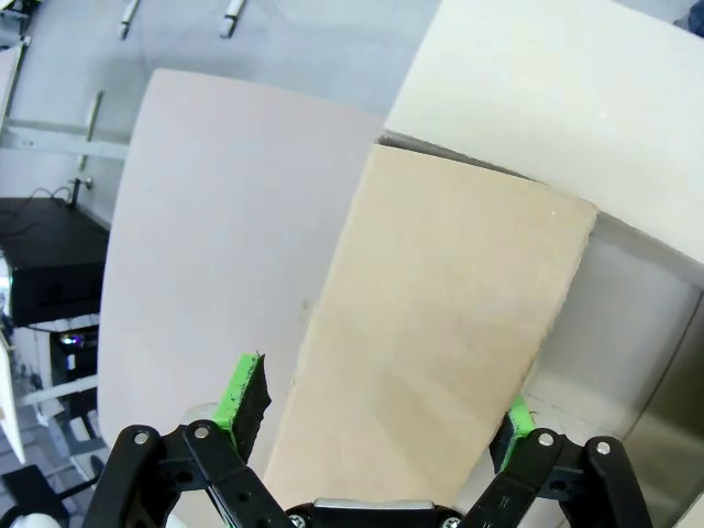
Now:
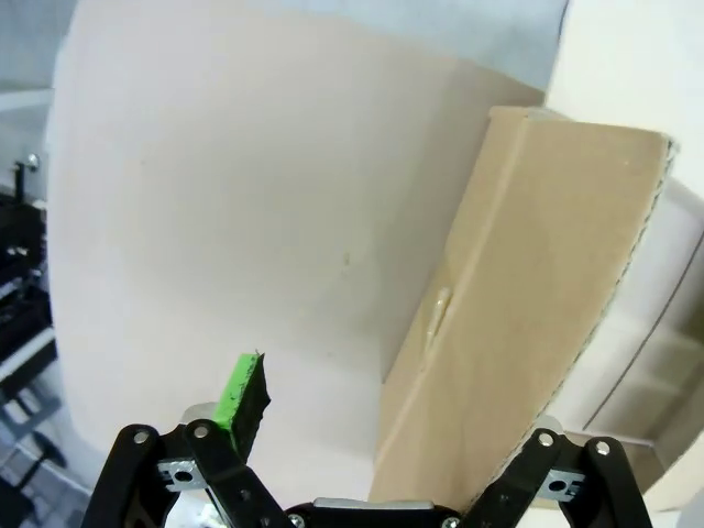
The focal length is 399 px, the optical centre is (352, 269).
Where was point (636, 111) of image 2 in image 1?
[484, 120]
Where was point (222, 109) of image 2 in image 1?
[230, 168]
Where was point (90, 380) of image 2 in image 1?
[116, 382]
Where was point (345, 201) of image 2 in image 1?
[306, 251]
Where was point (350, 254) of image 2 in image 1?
[307, 299]
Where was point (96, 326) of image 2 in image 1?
[127, 334]
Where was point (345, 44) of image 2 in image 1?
[315, 116]
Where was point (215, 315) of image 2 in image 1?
[207, 339]
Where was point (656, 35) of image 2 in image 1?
[513, 39]
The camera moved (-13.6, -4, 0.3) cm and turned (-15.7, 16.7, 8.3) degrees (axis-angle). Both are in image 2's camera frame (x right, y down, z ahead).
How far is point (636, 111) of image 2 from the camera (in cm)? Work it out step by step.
Match in image 1: (484, 120)
Lens distortion: too large to triangulate
Depth ≈ 14.6 cm
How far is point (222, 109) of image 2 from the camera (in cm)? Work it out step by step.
Match in image 1: (230, 168)
Lens distortion: too large to triangulate
Depth ≈ 27.6 cm
